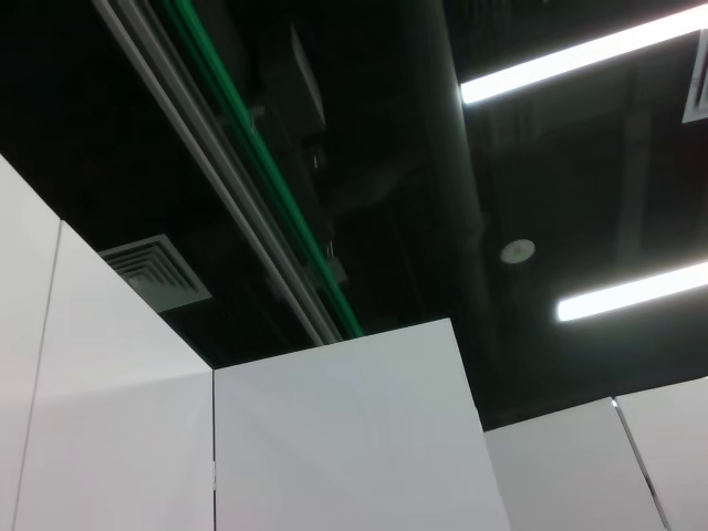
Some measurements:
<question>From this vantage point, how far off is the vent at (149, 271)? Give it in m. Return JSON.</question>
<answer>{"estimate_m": 3.38}</answer>
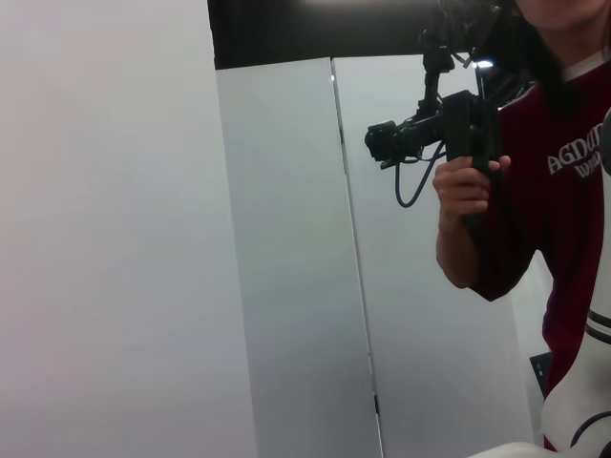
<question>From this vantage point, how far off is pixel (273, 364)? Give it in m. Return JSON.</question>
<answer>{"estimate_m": 1.38}</answer>
